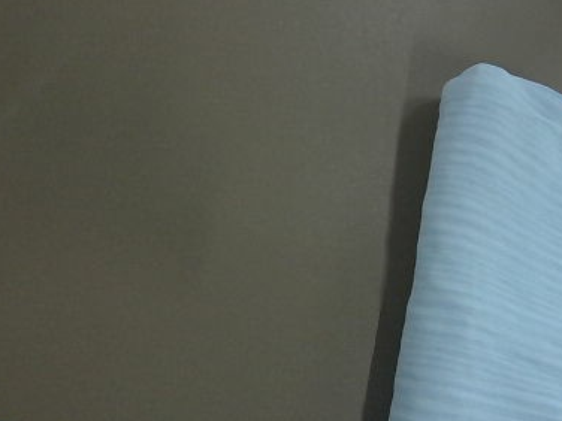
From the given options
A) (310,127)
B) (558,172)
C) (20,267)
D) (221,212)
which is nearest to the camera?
(20,267)

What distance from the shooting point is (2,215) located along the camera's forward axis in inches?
9.10

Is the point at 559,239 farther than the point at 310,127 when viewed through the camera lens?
Yes

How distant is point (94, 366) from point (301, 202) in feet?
0.310

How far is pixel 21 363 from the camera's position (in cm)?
22.5

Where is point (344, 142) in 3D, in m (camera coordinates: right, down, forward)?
(0.026, -0.028, 0.284)

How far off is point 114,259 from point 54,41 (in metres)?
0.078

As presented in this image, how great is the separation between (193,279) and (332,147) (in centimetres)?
7.9

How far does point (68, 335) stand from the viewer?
231mm

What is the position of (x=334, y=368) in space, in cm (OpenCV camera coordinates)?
(2.0, 6.0, 26.5)

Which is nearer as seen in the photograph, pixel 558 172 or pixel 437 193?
pixel 437 193

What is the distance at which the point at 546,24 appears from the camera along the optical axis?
0.338m

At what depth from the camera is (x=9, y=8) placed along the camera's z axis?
0.243 metres

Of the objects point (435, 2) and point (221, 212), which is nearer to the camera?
point (221, 212)

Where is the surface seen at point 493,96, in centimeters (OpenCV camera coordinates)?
(9.0, -4.9, 28.8)

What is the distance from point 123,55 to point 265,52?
0.181 ft

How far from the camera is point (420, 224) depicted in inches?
11.14

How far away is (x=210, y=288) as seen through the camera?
25.1 centimetres

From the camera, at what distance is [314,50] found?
28.6cm

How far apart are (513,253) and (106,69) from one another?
18.1cm

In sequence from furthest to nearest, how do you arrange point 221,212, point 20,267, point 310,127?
1. point 310,127
2. point 221,212
3. point 20,267

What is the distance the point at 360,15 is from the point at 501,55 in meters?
0.077

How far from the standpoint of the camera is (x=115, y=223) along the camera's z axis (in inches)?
9.59
